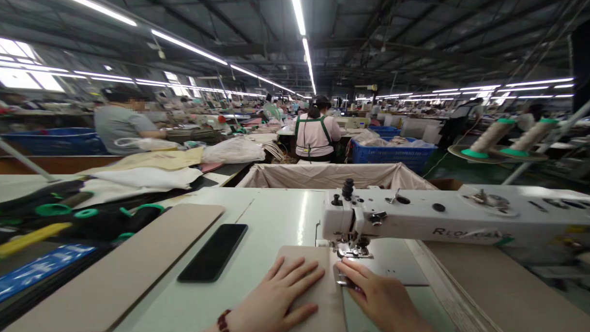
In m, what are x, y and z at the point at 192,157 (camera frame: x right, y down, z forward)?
(-0.572, -0.062, 1.008)

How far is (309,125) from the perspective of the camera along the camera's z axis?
1327 mm

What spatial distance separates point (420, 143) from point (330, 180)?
1040 millimetres

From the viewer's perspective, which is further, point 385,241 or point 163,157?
point 163,157

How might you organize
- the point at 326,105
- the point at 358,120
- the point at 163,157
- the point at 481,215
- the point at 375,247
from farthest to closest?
1. the point at 358,120
2. the point at 326,105
3. the point at 163,157
4. the point at 375,247
5. the point at 481,215

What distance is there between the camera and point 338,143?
1.80 metres

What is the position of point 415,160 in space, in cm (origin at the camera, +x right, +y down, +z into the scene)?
(110.7, -7.0, 123.9)

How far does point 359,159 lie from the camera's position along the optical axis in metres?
1.35

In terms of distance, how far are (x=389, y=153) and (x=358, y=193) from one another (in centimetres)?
121.4

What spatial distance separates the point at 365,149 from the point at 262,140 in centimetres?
94.3

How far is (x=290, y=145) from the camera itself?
7.355 feet

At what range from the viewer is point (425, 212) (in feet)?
0.67

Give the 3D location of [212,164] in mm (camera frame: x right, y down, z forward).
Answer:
(-443, -8, 955)

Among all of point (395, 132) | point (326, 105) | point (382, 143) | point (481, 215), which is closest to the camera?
point (481, 215)

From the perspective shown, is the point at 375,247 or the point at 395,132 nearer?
the point at 375,247

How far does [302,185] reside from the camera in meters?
1.02

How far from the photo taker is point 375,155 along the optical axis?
49.70 inches

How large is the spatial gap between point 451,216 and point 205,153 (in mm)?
1075

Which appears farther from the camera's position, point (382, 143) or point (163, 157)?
point (382, 143)

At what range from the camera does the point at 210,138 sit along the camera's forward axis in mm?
1240

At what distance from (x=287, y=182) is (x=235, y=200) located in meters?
0.47

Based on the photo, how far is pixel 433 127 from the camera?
3.29 m

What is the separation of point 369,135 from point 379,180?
0.55 meters
